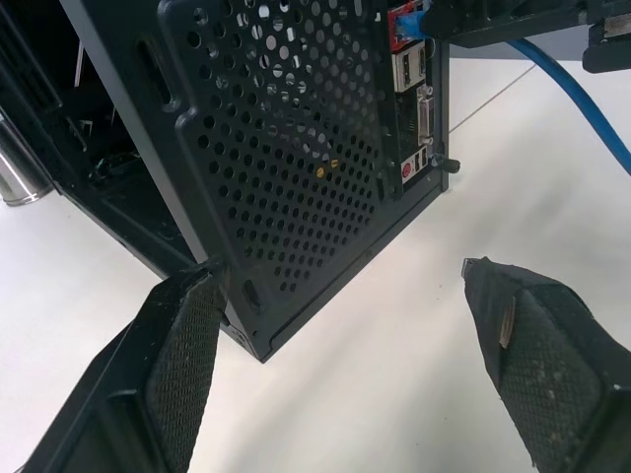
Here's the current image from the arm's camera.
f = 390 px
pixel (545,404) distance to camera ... 6.7 cm
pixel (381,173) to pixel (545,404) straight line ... 17.2 cm
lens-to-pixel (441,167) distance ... 27.1 cm
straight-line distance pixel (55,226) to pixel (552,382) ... 43.0 cm
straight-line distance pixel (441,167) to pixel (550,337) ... 22.2 cm
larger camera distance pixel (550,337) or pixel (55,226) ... pixel (55,226)
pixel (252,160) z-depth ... 15.8 cm
